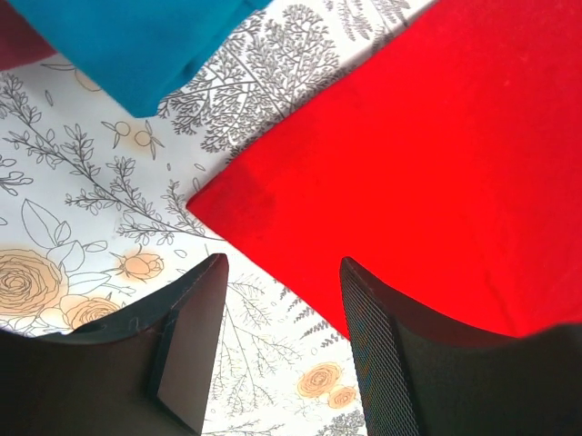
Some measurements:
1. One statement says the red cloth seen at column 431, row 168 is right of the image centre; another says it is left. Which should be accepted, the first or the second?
the first
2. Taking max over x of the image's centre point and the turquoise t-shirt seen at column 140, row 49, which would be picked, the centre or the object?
the centre
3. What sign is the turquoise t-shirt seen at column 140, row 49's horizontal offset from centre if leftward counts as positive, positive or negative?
positive
